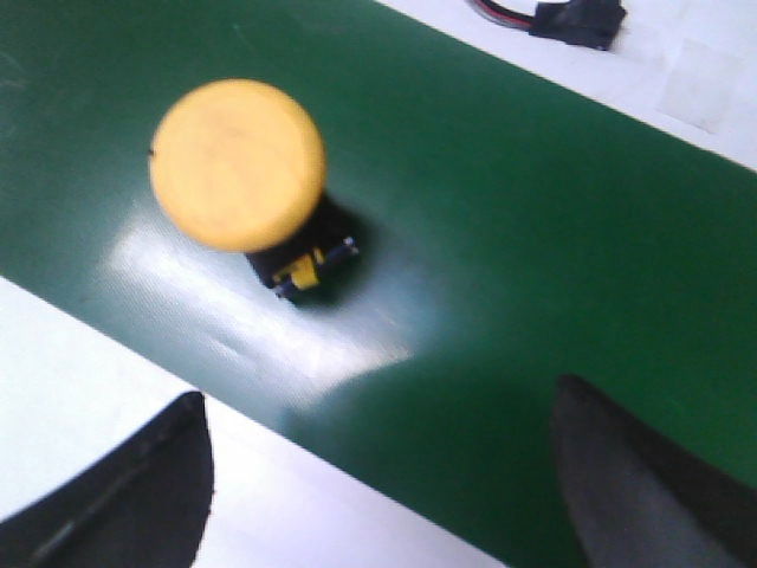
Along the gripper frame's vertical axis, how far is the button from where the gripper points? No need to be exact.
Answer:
up: 50 mm
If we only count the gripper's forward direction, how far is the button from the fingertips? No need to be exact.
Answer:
15 mm
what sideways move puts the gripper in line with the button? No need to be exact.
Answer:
left: 29 mm
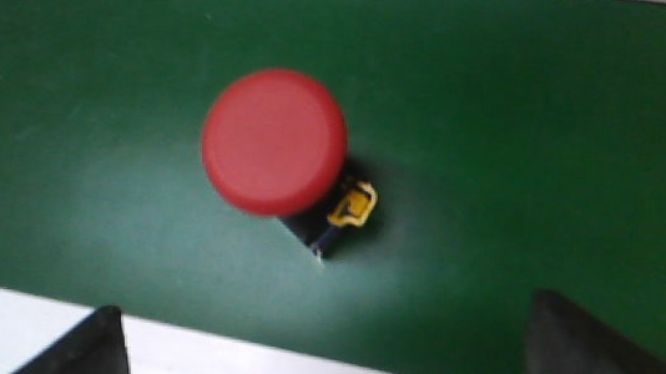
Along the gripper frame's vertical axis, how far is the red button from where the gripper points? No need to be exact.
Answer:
up: 25 mm
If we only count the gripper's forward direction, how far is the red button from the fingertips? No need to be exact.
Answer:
53 mm
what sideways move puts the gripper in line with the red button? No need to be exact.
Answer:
left: 15 mm
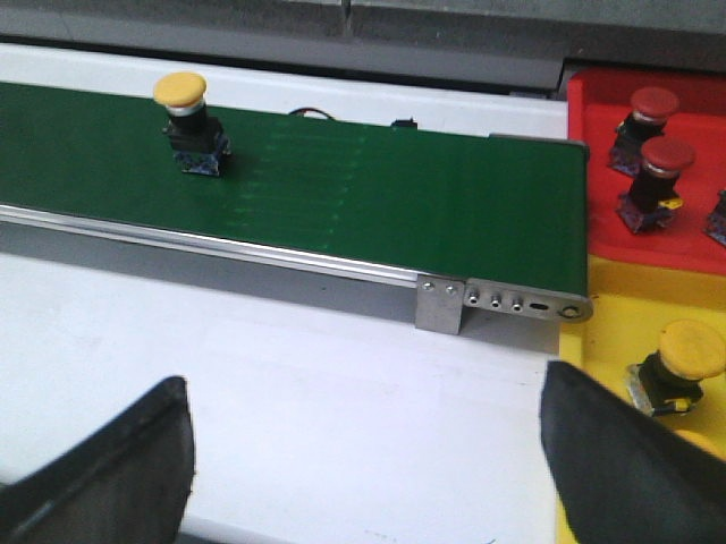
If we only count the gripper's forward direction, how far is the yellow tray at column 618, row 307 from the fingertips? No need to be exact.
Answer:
294 mm
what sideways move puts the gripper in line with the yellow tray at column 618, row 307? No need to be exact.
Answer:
right: 194 mm
